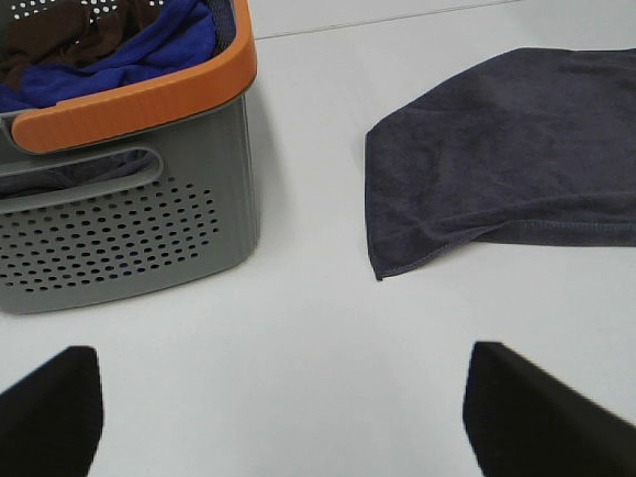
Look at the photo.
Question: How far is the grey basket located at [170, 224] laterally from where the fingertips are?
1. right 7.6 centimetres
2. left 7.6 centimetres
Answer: 2

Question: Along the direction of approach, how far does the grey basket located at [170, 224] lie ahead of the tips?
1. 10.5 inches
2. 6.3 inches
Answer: 1

